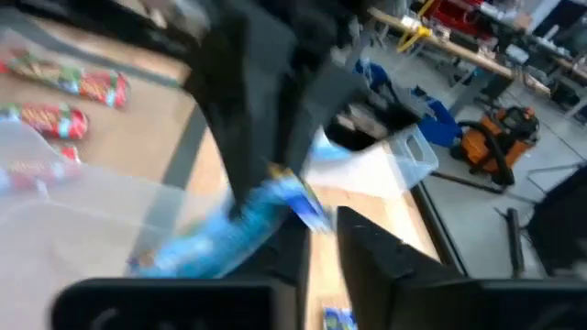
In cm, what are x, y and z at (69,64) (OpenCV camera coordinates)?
(-29.7, -13.4, 38.6)

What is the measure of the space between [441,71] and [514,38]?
108.2 cm

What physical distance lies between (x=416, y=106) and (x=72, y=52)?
1.514ft

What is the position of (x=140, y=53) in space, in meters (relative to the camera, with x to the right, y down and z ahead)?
(-0.244, -0.179, 0.466)

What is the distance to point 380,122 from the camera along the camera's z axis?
0.606ft

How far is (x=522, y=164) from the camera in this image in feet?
9.438

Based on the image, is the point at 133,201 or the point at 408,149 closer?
the point at 133,201

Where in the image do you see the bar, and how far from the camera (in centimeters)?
[230,230], 10.3 centimeters

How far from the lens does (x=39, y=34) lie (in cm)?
40.2

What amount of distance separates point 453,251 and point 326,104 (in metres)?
0.346

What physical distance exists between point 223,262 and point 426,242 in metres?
0.371

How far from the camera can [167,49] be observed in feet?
1.581

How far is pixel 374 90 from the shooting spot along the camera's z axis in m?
0.178

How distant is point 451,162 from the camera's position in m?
2.472

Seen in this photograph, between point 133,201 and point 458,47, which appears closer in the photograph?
point 133,201

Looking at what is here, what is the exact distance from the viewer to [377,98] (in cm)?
18.0

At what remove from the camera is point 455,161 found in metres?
2.507
